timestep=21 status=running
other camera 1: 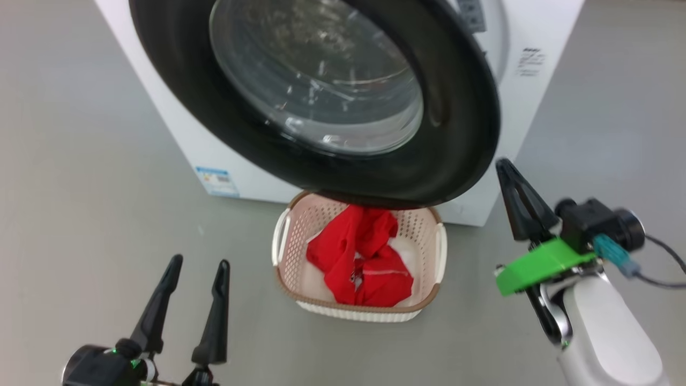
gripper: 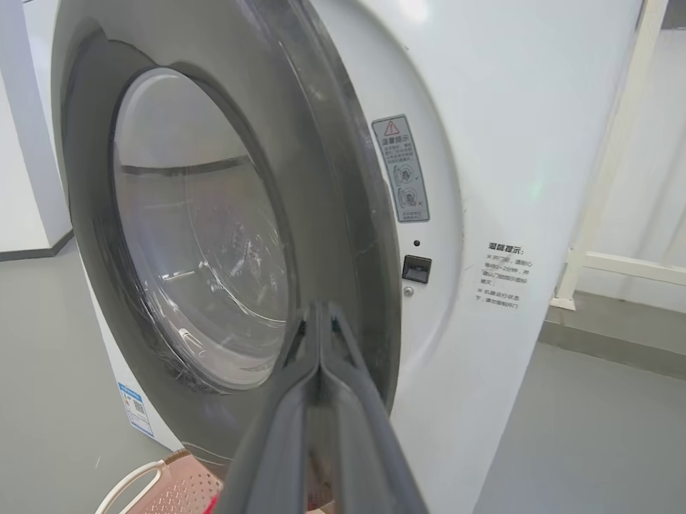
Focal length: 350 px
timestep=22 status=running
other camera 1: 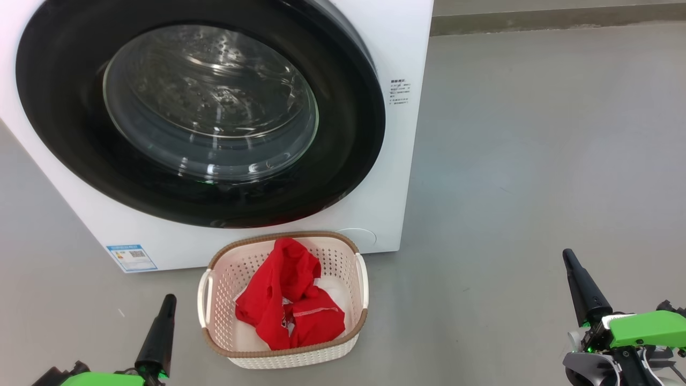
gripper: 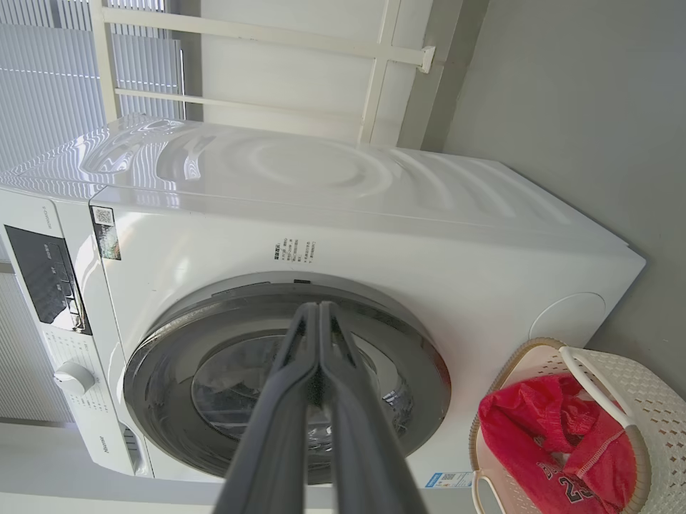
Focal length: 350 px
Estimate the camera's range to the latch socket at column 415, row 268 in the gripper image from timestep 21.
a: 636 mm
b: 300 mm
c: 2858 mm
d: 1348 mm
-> b
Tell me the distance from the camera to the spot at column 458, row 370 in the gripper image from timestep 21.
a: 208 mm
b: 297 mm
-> b
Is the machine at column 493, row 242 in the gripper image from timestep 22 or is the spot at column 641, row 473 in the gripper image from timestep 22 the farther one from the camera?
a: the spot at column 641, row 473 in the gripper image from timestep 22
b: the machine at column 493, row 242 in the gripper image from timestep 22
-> b
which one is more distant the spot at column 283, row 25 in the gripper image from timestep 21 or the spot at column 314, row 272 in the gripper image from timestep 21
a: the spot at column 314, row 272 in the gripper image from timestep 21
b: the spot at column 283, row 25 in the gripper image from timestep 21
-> a
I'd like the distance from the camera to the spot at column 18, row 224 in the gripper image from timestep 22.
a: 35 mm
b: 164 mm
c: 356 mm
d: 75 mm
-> c
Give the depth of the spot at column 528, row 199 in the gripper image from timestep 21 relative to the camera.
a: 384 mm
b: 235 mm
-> b
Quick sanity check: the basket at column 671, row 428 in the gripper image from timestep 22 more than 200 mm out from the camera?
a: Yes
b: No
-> a
